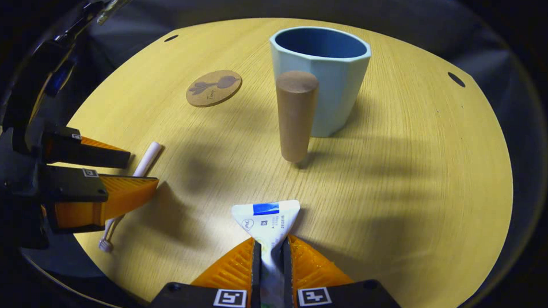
<question>Depth check: which is nearer the camera, the spot at pixel (287, 238) or the spot at pixel (301, 155)? Reply in plain English.</question>
<answer>Looking at the spot at pixel (287, 238) and the spot at pixel (301, 155), the camera sits closer to the spot at pixel (287, 238).</answer>
<question>What's the distance from my viewpoint to the spot at pixel (206, 99)? Reply in plain English.</question>
<answer>The distance from the camera to the spot at pixel (206, 99) is 23.4 centimeters.</answer>
<question>Depth of the spot at pixel (359, 45) from the viewer? Reply in plain English.</question>
<answer>In this image, the depth of the spot at pixel (359, 45) is roughly 12.4 centimeters.</answer>
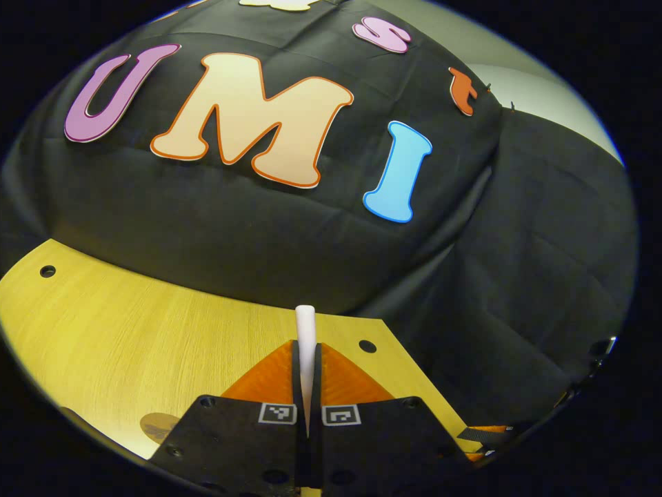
<question>Depth check: which is nearer the camera, the spot at pixel (422, 119) or the spot at pixel (442, 245)? Reply in plain English.</question>
<answer>Looking at the spot at pixel (422, 119) and the spot at pixel (442, 245), the camera sits closer to the spot at pixel (422, 119).</answer>
<question>What's the distance from my viewpoint to the spot at pixel (212, 229)? Reply in plain English.</question>
<answer>The distance from the camera to the spot at pixel (212, 229) is 41.5 centimeters.</answer>
<question>Depth of the spot at pixel (211, 281) from the viewer? Reply in plain English.</question>
<answer>In this image, the depth of the spot at pixel (211, 281) is roughly 47.8 centimeters.</answer>
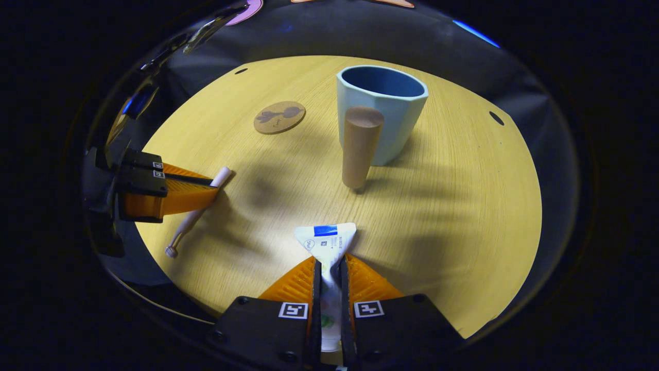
<question>Depth check: which is nearer the camera, the spot at pixel (336, 131) or the spot at pixel (379, 244)? Reply in plain English.</question>
<answer>Looking at the spot at pixel (336, 131) and the spot at pixel (379, 244), the camera sits closer to the spot at pixel (379, 244).</answer>
<question>What's the distance from my viewpoint to the spot at pixel (264, 189)? Reply in plain English.</question>
<answer>The distance from the camera to the spot at pixel (264, 189) is 18.5 centimeters.</answer>
<question>Depth of the spot at pixel (318, 264) from the viewer? Reply in plain English.</question>
<answer>In this image, the depth of the spot at pixel (318, 264) is roughly 11.9 centimeters.</answer>
